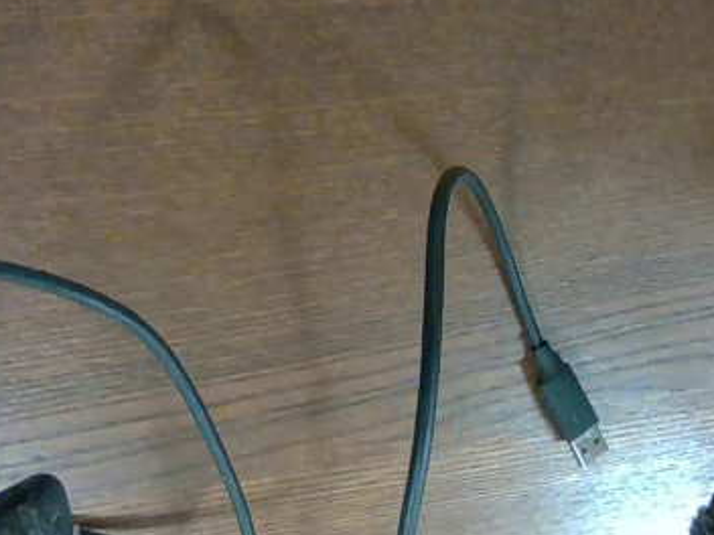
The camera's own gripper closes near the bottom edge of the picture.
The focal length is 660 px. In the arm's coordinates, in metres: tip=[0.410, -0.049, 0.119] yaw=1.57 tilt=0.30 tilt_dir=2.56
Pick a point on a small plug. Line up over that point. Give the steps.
Small plug: at (566, 404)
Where the gripper would land: (332, 308)
Error right in the picture: about 0.084 m
Error up in the picture: about -0.037 m
Picture right, in the arm's axes = (cos(yaw), sin(yaw)) = (cos(1.57), sin(1.57)) = (0.001, 1.000)
Picture up, in the arm's axes = (-sin(yaw), cos(yaw)) = (-1.000, 0.001)
Move = error right * picture right + error up * picture up = 0.084 * (0.001, 1.000) + (-0.037) * (-1.000, 0.001) = (0.037, 0.084) m
New position = tip + move = (0.410, -0.049) + (0.037, 0.084) = (0.447, 0.035) m
Distance to move = sqrt(0.037^2 + 0.084^2) = 0.092 m
Lined up before the move (within 0.02 m)? 0.092 >= 0.02, so no
